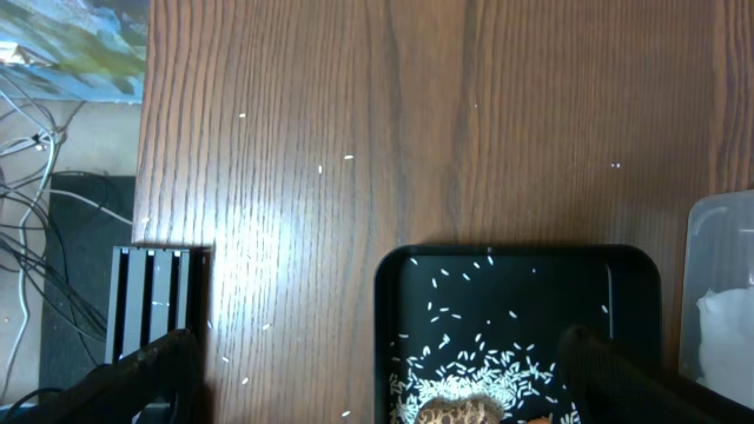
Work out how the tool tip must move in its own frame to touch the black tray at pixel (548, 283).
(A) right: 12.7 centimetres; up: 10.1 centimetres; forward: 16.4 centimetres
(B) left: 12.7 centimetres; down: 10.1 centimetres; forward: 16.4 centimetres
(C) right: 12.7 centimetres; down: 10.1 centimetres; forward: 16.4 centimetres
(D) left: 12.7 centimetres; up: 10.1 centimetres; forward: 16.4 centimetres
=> (C) right: 12.7 centimetres; down: 10.1 centimetres; forward: 16.4 centimetres
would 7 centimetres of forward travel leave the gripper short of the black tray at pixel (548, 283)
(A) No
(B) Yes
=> (B) Yes
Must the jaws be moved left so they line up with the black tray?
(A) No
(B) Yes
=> (A) No
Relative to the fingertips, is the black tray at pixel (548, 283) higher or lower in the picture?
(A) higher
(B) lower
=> (A) higher
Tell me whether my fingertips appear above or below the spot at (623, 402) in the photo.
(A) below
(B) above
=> (B) above
